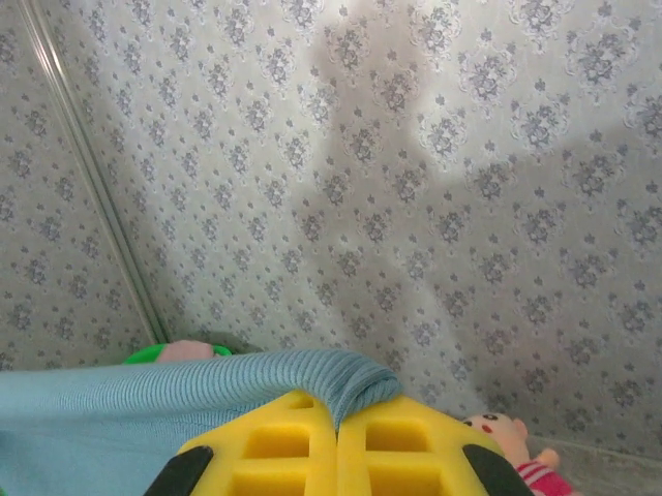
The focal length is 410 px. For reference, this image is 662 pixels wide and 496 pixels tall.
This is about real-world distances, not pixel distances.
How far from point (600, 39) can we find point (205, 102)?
1.838ft

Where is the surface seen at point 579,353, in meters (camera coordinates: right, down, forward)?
(0.357, 0.152, 0.577)

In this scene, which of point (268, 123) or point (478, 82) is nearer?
point (478, 82)

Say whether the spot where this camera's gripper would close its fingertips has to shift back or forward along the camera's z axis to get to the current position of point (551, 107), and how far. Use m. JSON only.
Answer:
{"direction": "forward", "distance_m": 0.379}

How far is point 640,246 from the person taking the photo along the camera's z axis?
0.490 metres

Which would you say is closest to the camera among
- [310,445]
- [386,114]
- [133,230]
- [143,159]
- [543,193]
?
[310,445]

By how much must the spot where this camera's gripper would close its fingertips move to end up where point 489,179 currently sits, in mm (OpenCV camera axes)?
(208, -128, 441)

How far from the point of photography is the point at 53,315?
2.592ft

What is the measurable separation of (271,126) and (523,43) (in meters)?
0.368

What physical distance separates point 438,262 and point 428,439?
56.9 centimetres

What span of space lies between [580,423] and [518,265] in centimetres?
28.4

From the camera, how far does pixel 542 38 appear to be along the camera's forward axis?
0.450 meters

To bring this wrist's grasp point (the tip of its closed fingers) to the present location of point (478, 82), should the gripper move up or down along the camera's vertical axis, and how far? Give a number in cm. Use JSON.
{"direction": "up", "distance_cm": 24.1}

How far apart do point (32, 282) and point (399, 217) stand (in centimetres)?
69.5

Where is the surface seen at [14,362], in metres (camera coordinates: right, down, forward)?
(-0.582, 0.209, 0.733)

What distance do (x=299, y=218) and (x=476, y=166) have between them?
29.9 cm

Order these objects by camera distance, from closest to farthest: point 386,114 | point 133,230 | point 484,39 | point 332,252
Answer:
point 484,39
point 386,114
point 332,252
point 133,230

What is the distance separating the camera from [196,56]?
2.129ft

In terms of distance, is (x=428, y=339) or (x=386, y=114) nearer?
(x=386, y=114)

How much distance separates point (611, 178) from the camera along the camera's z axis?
18.69 inches

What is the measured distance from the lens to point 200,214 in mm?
790

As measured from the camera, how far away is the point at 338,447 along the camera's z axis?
6.3cm

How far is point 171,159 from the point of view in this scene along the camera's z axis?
764 mm

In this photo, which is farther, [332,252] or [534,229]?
[332,252]

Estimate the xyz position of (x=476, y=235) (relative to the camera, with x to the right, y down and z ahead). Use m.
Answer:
(0.204, -0.019, 0.573)

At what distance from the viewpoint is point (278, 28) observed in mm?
573

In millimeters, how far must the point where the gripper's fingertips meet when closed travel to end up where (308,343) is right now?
733
